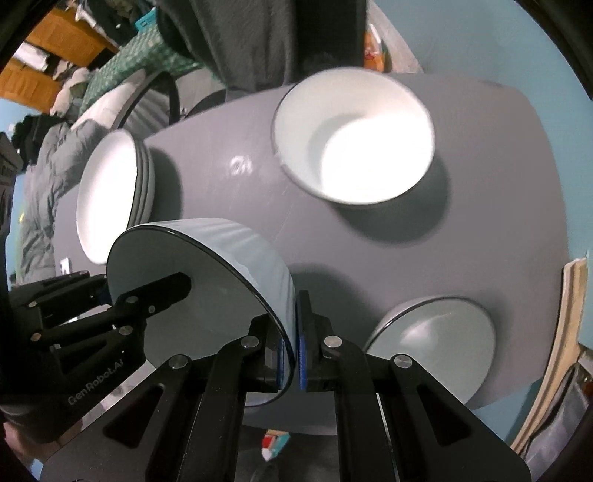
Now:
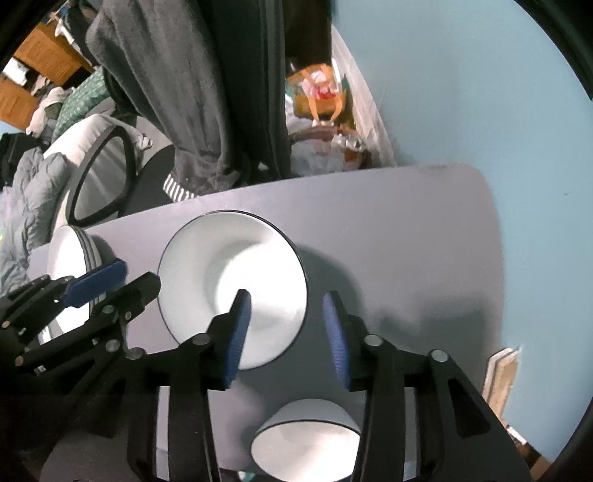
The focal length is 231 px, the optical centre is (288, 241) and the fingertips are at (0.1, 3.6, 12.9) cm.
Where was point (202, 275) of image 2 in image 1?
[306, 147]
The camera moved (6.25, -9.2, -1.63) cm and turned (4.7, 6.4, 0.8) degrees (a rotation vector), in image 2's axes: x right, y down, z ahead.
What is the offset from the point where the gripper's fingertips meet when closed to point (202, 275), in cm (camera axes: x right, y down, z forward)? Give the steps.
Same point in image 1: (306, 147)
Lens distortion: too large to triangulate
Depth by eye ≈ 17.8 cm
Right of the camera ≈ -7.0 cm
Down from the camera ≈ 2.8 cm
From the fingertips = (right, down, depth) - fingertips = (-7.0, 2.8, 17.8) - (0.1, 3.6, 12.9) = (-7.1, -0.8, 4.9) cm
Between the fingers? no
